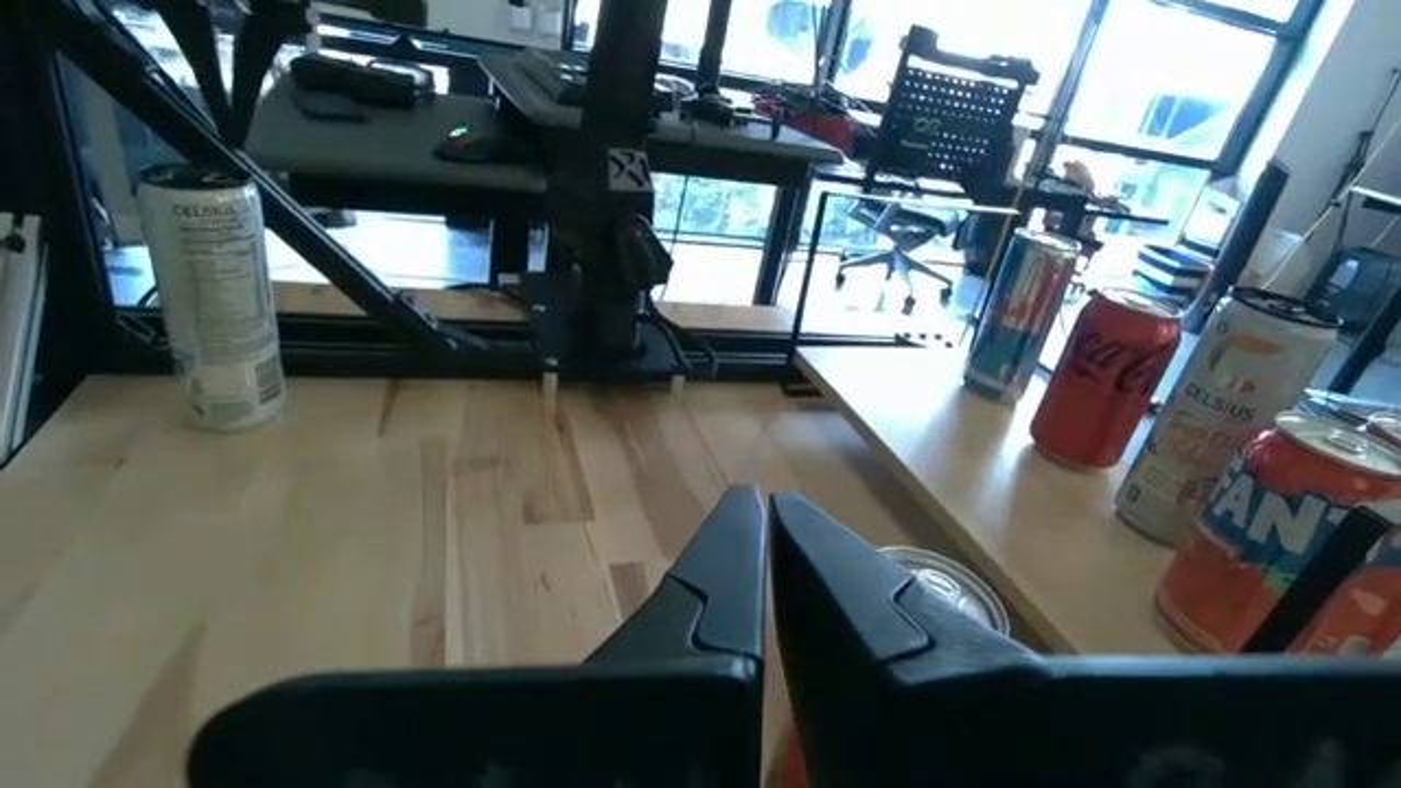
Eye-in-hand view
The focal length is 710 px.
Q: Suppose a robot drags the orange can seen at (1353,627) a little to the right. Relative to the image, is that away from the centre or toward the centre? Format: JSON
A: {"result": "away from the centre"}
Q: Which of the orange can seen at (1353,627) or the red can seen at (1126,335) leaves more empty space between itself and the bottom of the image? Format: JSON
A: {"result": "the red can"}
Q: If the red can seen at (1126,335) and the orange can seen at (1353,627) were packed in a box in reverse order from how the photo shows them, which side would the orange can seen at (1353,627) be on, right or left? Format: JSON
A: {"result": "left"}
Q: After an up-down flip of the picture, where would the white can seen at (202,209) sit relative to the red can seen at (1126,335): right or left? Format: JSON
A: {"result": "left"}
Q: To slide the white can seen at (202,209) toward the centre of the photo, which side of it should you push on, left or right? Format: JSON
A: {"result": "left"}
